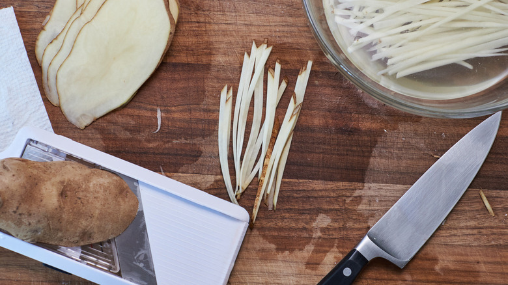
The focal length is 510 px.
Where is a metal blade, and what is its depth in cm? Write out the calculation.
Location: (433, 194)
Edge pixels: (385, 251), (499, 112)
Apparent size = √((499 − 385)² + (251 − 112)²) = 180 px
Actual size ≈ 18.5 cm
Depth = focal length × actual size / apparent size = 510 × 18.5 / 180 = 52.4 cm
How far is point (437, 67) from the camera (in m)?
0.501
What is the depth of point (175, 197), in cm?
50.5
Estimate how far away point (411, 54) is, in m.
0.493
